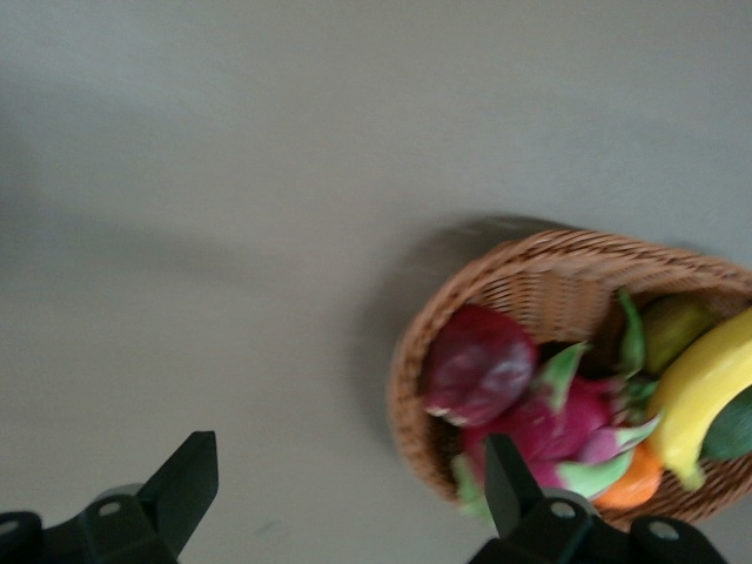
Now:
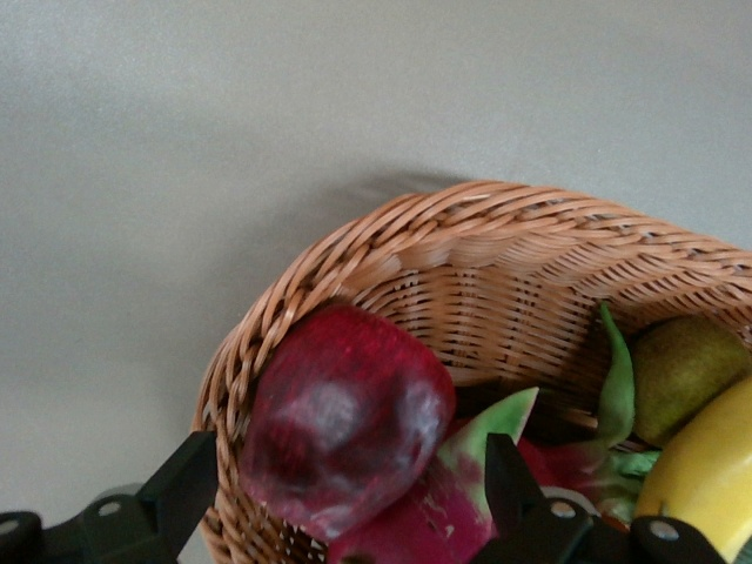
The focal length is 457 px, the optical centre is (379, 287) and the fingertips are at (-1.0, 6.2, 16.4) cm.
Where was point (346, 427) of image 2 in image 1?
[482, 369]
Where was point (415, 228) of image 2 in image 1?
[511, 261]
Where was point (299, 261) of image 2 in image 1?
[448, 283]
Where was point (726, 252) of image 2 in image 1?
[692, 258]
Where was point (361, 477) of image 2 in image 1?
[491, 395]
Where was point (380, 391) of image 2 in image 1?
[499, 350]
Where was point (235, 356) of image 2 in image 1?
[416, 335]
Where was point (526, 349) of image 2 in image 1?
[571, 320]
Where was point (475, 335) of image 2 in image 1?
[538, 314]
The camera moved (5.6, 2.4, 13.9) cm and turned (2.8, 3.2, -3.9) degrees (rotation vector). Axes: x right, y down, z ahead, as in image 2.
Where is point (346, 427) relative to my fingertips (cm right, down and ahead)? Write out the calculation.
In image 1: (482, 369)
Lens distortion: small
Corrected for the turn = (482, 369) rotated by (-2.8, -3.2, 3.9) degrees = (450, 397)
Shift in x = 450 - 346 = 104 px
Pixels from centre = 450 - 379 = 71 px
Depth = (focal length * move right - pixels from centre * move ahead) / shift = (457 * 5.6 - 71 * 13.9) / 104 = (2559.2 - 986.9) / 104 = 1572.3 / 104 = 15.1 cm
Right of the camera = (x - centre x) * depth / focal length = (346 - 379) * 15.1 / 457 = -1.1 cm
Down from the camera = (y - centre y) * depth / focal length = (427 - 287) * 15.1 / 457 = 4.6 cm
From the fingertips = (right, down, depth) - fingertips = (-1.1, 4.6, 15.1) - (-1.0, 6.2, 16.4) = (-0.1, -1.6, -1.3) cm
Would closing now pinch that exact spot? maybe
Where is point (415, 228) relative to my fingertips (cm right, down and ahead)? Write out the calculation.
In image 1: (511, 261)
Lens distortion: small
Corrected for the turn = (511, 261) rotated by (-2.8, -3.2, 3.9) degrees = (484, 292)
Shift in x = 484 - 415 = 69 px
Pixels from centre = 484 - 379 = 105 px
Depth = (focal length * move right - pixels from centre * move ahead) / shift = (457 * 5.6 - 105 * 13.9) / 69 = (2559.2 - 1459.5) / 69 = 1099.7 / 69 = 15.9 cm
Right of the camera = (x - centre x) * depth / focal length = (415 - 379) * 15.9 / 457 = 1.3 cm
Down from the camera = (y - centre y) * depth / focal length = (228 - 287) * 15.9 / 457 = -2.1 cm
From the fingertips = (right, down, depth) - fingertips = (1.3, -2.1, 15.9) - (-1.0, 6.2, 16.4) = (2.3, -8.3, -0.5) cm
Would closing now pinch that exact spot? no
